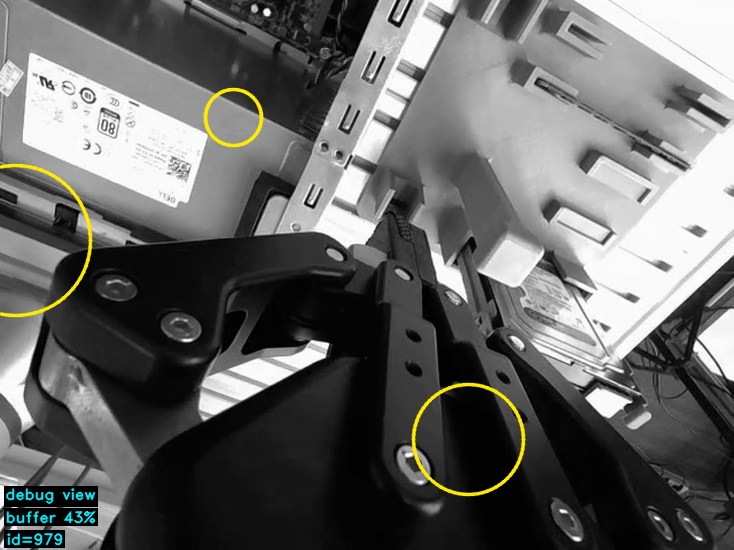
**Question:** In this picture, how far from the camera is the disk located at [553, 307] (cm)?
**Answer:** The disk located at [553, 307] sits about 31.6 centimetres away.

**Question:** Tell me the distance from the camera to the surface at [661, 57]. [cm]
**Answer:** It's 31.2 centimetres away.

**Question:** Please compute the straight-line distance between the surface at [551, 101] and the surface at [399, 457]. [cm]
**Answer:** Best guess: 33.3 centimetres.

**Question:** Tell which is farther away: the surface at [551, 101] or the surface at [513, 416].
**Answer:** It's the surface at [551, 101].

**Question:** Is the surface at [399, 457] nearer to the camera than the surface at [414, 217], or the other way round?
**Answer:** The surface at [399, 457], by the look of it.

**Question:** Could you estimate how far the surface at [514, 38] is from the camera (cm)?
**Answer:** Depth: 28.2 centimetres.

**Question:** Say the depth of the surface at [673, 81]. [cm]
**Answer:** Maybe 31.8 centimetres.

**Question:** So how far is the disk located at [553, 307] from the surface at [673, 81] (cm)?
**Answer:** Estimated: 18.2 centimetres.

